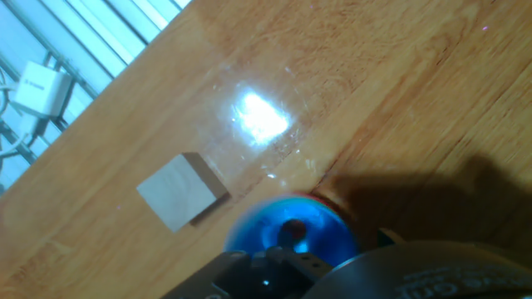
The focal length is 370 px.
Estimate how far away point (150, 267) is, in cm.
36.2
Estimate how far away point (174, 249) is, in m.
0.360
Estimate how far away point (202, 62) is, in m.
0.355
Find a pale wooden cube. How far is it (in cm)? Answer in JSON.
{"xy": [184, 188], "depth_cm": 30.5}
